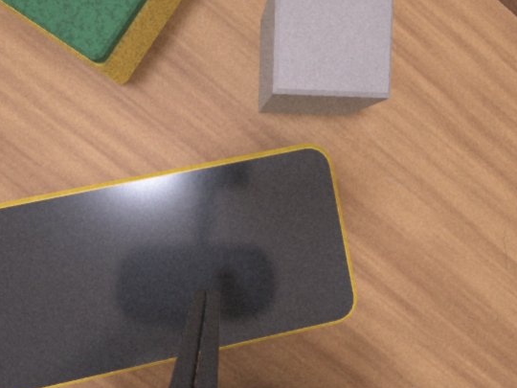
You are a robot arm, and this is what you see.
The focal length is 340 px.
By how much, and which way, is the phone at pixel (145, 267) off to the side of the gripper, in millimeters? 27 mm left
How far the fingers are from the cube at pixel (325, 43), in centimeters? 8.4 cm
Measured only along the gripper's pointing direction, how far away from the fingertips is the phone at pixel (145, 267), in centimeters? 2.4 cm
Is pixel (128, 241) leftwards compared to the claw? yes
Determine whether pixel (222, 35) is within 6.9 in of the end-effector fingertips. yes
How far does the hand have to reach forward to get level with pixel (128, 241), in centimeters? 2.8 cm
